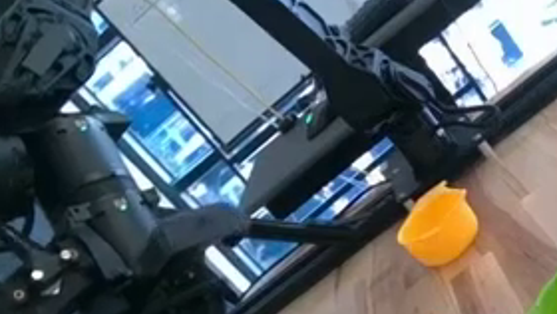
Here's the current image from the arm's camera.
[request] How far is point (247, 140) located from point (321, 263) in inches? Roughly is fine.
[reply] around 93 inches
[request] Guess how far point (440, 106) is from the lens. Answer in inches. Roughly is fine.
[reply] around 30 inches
[request] Which is nearer in depth, point (152, 175) or point (66, 74)?
[reply] point (66, 74)
[request] between point (213, 183) and point (321, 263) which is further from camera
[reply] point (213, 183)
[request] Distance from camera to point (247, 140) minus distance to point (118, 291): what is it in inches? Roughly is fine.
[reply] around 108 inches
[request] So how far is point (440, 106) from point (118, 291) in inches? Roughly is fine.
[reply] around 19 inches
[request] Estimate the true distance between point (152, 175) and point (66, 74). Answer in inches. Roughly is fine.
[reply] around 123 inches
